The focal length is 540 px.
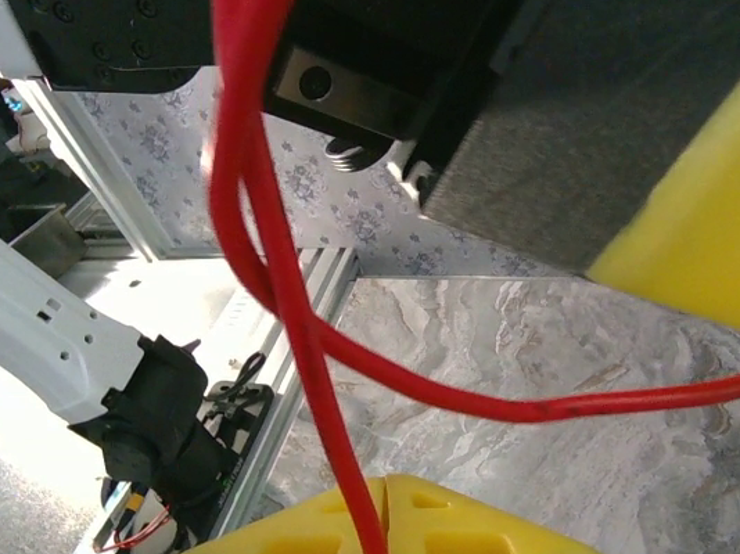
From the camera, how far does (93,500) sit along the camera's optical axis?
491mm

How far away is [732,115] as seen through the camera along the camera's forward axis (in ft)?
0.165

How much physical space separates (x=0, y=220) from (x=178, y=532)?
2.003 ft

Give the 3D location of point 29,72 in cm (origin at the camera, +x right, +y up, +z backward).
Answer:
(-11.2, 6.7, -18.1)

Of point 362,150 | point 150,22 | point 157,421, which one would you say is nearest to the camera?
point 362,150

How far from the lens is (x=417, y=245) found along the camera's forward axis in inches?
25.14

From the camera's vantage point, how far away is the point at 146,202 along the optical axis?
0.730m

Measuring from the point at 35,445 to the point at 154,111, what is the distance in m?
0.382

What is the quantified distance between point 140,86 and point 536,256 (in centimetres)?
15.5

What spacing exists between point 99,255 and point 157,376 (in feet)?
1.719

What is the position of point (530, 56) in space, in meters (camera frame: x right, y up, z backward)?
(0.020, 0.027, -0.067)

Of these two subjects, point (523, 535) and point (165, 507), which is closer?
point (523, 535)

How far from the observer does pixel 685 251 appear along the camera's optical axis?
0.178 ft

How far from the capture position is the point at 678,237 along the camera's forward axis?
54 mm

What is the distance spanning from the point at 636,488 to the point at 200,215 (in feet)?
1.913

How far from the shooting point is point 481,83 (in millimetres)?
92

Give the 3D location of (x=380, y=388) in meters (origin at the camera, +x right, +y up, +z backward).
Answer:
(0.010, -0.103, -0.496)

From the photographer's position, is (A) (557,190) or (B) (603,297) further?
(B) (603,297)

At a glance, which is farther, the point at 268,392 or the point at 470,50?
the point at 268,392

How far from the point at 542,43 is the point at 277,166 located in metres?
0.571

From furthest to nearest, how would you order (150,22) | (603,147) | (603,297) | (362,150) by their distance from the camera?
(603,297), (150,22), (362,150), (603,147)

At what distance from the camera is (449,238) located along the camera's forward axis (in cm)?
61.5

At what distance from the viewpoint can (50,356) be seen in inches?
13.08
